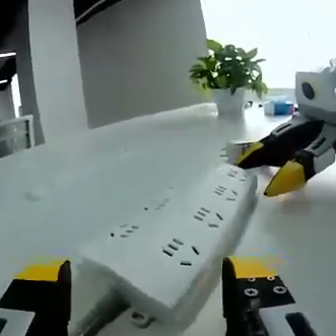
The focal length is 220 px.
[request] What distance is the point at (x=71, y=119) from the camera at?
[reply] About 2.856 m.
[request] What distance is the potted plant near (x=228, y=74) from the camera at?
[reply] About 0.856 m.
[request] What distance is the long white power strip near (x=178, y=232) from the camera at?
[reply] About 0.152 m.
[request] What distance is the point at (x=302, y=199) from the camera at?
[reply] About 0.226 m.
[request] What distance is the point at (x=118, y=33) from the camera at?
[reply] About 2.669 m.
[request] What distance is the point at (x=306, y=123) from the camera at?
[reply] About 0.241 m.
[request] camera to the point at (x=30, y=255) distance pls
[reply] I'd say 0.170 m.
[request] camera to the point at (x=140, y=55) distance pls
[reply] 2.638 m, roughly.
